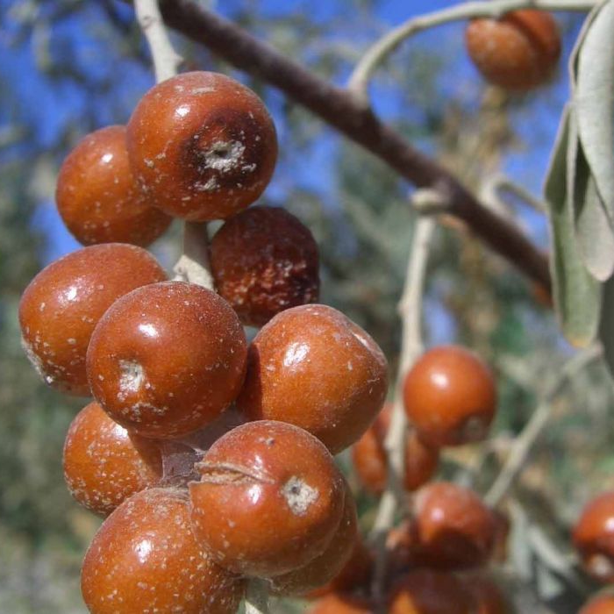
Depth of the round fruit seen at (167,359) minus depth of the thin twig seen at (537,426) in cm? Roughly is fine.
-7
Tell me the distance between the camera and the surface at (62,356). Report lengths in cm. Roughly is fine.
11
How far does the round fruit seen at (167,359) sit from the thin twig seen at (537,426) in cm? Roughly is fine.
8
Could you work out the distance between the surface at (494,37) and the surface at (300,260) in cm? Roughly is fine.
5
